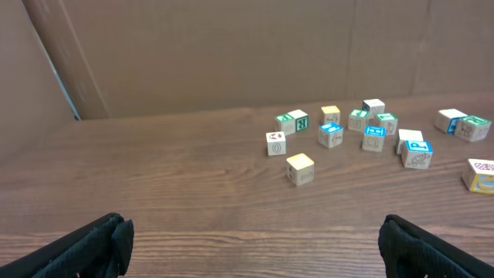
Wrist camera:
If the arm carries something sideways from the ball-marked cube at (417, 153) to the cream cube at (299, 162), which direction does it move across the picture, right or left? Answer in JSON. Answer: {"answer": "left"}
After turning the image 90 degrees counterclockwise, is the cream cube at (299, 162) above or below the ball-marked cube at (417, 153)? Answer in JSON. Answer: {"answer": "below"}
Which half of the picture (right or left) would you mask so that the green-faced cube at (472, 126) disappears? Answer in JSON. Answer: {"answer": "right"}
